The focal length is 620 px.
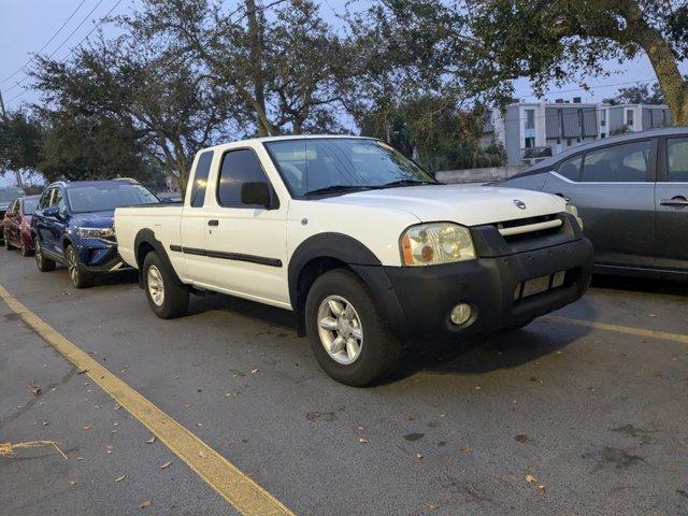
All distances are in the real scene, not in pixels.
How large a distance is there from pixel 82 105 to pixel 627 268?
22.7m

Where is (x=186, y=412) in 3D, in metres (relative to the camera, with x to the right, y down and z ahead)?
(-1.05, 1.02, 4.14)

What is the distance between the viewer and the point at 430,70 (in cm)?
1659

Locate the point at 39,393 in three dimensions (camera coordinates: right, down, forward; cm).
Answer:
(-231, 103, 472)

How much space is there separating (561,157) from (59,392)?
18.4 feet

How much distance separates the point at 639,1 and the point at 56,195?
1099 centimetres

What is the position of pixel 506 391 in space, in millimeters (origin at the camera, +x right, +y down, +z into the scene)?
(1064, 875, 4078)

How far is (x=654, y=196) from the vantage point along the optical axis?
5965mm

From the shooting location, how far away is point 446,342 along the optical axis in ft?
12.9

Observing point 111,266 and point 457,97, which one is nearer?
point 111,266

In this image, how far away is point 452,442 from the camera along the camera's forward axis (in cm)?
344

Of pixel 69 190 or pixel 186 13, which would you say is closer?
pixel 69 190

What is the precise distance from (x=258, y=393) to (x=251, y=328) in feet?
6.14

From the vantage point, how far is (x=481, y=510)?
109 inches

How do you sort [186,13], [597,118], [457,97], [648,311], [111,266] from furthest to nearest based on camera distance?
[597,118], [186,13], [457,97], [111,266], [648,311]

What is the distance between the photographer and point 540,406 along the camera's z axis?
3807mm

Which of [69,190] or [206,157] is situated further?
[69,190]

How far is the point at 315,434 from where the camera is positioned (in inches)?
144

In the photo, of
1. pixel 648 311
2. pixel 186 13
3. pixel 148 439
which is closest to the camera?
pixel 148 439

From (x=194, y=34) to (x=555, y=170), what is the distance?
14.7 meters

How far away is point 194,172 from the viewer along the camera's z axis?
20.1 ft

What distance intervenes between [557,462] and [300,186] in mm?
2710

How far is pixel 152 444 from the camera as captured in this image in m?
3.67
